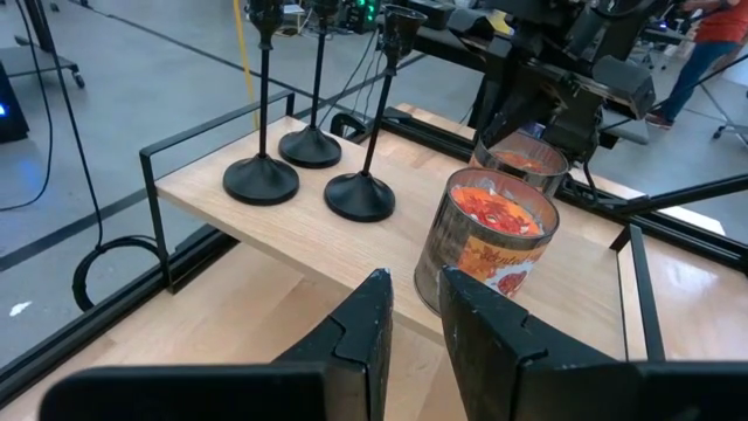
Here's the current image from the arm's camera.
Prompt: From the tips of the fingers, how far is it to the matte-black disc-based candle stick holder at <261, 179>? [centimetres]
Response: 25.7 centimeters

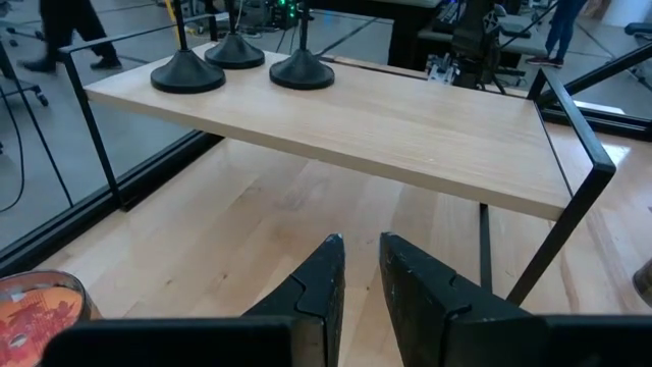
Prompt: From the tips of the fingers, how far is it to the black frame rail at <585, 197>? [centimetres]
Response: 16.2 centimeters

